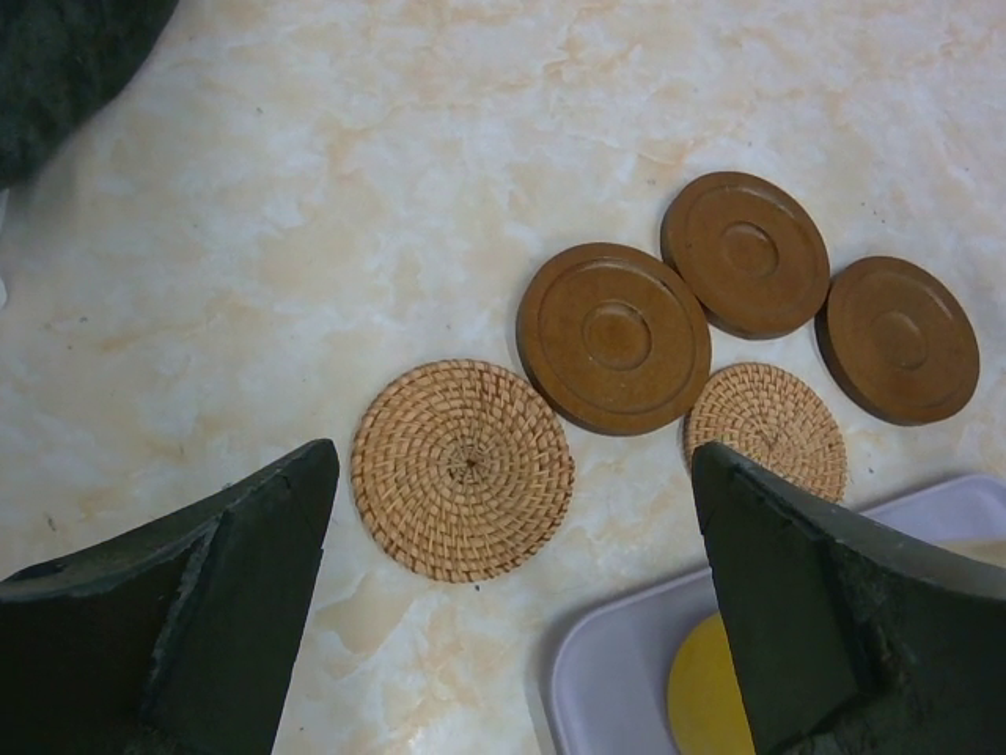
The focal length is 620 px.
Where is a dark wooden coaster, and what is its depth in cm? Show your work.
Position in the image: (613, 329)
Edges: (541, 267), (685, 411)
Apparent size = sqrt((685 - 541)^2 + (411 - 267)^2) = 204 px
True size: about 10.9 cm
Depth = focal length * true size / apparent size = 620 * 10.9 / 204 = 33.1 cm
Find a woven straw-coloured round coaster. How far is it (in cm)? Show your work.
Position in the image: (462, 463)
Edges: (394, 382), (527, 559)
Apparent size = sqrt((527 - 394)^2 + (559 - 382)^2) = 221 px
True size: about 10.6 cm
Depth = focal length * true size / apparent size = 620 * 10.6 / 221 = 29.7 cm
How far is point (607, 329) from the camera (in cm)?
33.4
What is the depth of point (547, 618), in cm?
28.7
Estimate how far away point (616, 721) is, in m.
0.276
